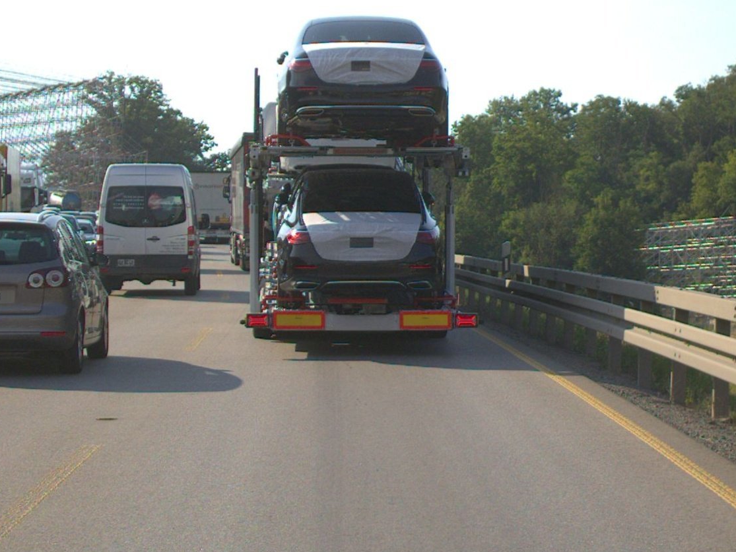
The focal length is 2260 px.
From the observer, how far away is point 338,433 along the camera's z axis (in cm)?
1557

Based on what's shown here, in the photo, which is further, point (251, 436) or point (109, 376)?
point (109, 376)

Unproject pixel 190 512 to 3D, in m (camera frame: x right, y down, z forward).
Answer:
(-0.90, 1.20, 11.55)

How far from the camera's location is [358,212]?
24338 millimetres

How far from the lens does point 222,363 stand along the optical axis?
76.2 ft

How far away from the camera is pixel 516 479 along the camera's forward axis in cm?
1295

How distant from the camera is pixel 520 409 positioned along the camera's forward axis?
17.7 metres

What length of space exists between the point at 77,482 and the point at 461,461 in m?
2.49

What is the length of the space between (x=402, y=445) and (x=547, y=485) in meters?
2.39

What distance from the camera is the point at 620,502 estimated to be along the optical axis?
471 inches

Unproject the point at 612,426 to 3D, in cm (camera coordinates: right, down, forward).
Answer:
(174, 107, 1615)

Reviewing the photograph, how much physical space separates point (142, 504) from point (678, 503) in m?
2.80

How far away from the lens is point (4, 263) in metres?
20.8

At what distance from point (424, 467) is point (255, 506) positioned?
6.43ft

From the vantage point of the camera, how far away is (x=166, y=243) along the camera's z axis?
4421cm

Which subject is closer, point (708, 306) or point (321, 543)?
point (321, 543)

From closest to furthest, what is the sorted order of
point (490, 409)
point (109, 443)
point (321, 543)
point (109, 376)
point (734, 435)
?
1. point (321, 543)
2. point (109, 443)
3. point (734, 435)
4. point (490, 409)
5. point (109, 376)

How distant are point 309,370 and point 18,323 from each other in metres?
2.97

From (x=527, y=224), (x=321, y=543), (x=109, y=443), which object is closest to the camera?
(x=321, y=543)

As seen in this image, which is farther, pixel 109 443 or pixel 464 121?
pixel 464 121

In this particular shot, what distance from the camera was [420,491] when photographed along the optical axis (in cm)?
1234

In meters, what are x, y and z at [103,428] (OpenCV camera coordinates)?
(-1.86, 1.07, 16.03)

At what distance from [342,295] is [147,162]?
62.4 feet
